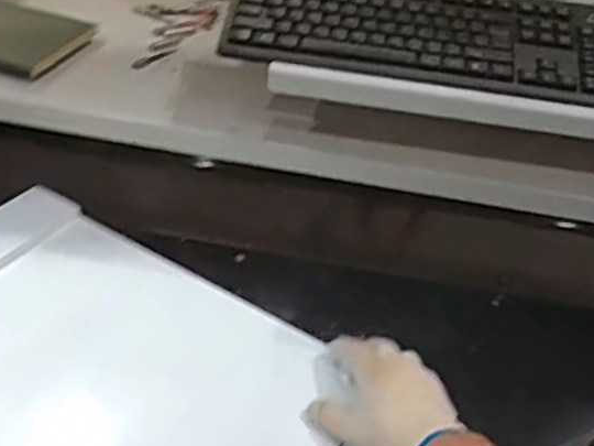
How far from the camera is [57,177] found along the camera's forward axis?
121.7 centimetres

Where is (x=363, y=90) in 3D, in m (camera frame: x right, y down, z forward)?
(0.066, -0.131, 0.732)

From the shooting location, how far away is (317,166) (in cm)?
81.0

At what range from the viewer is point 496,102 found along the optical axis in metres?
0.72

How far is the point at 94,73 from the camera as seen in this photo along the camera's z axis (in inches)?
35.52

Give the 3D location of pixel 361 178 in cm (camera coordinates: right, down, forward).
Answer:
(7.1, -4.9, 81.3)

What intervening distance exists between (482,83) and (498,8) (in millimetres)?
115

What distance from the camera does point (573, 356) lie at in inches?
32.00

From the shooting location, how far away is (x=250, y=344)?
763mm

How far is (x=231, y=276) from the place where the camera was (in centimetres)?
84.1

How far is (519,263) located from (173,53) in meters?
0.61

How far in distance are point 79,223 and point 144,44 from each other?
0.809ft

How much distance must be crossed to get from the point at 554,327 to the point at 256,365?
13.27 inches

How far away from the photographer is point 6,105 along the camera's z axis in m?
0.82

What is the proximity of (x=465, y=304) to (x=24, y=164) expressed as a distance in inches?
28.93

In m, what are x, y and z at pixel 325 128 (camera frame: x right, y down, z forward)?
(0.032, -0.106, 0.834)

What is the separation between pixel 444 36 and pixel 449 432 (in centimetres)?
38.7

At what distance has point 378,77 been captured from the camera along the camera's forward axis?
0.73m
